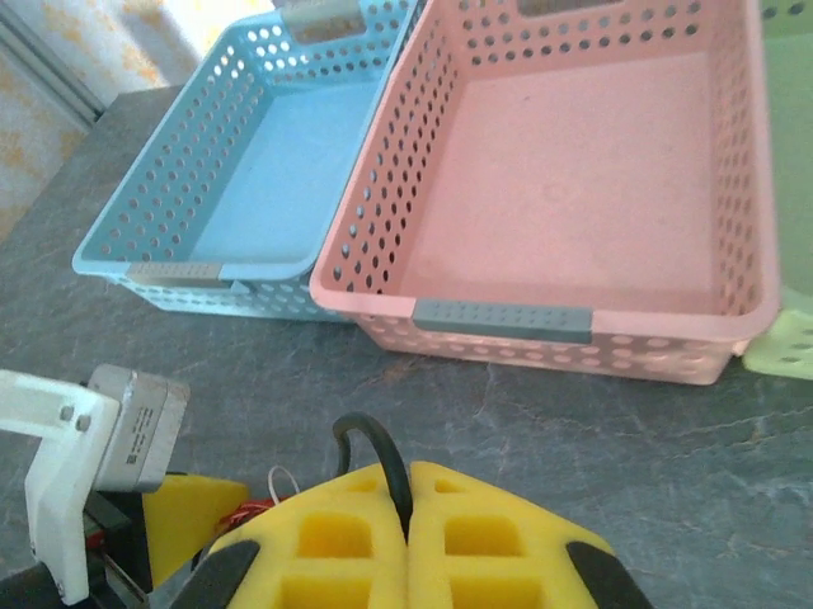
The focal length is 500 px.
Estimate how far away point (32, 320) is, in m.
0.473
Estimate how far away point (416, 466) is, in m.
0.089
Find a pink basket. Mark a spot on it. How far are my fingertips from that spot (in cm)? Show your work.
Where the fingertips would meet: pixel (413, 486), depth ≈ 9.3 cm
Pink basket: pixel (557, 206), depth ≈ 33.8 cm
Ahead = object depth − fingertip depth = 33.8 − 9.3 = 24.5 cm
Right of the fingertips ≈ 9.9 cm
Down from the fingertips ≈ -9.9 cm
Straight-line distance = √(ahead² + right² + down²) = √(24.5² + 9.9² + (-9.9)²) = 28.2 cm
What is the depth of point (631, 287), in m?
0.290
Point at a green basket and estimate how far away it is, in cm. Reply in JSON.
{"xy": [783, 352], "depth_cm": 22.1}
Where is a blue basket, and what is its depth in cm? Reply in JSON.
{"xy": [212, 225], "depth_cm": 45.2}
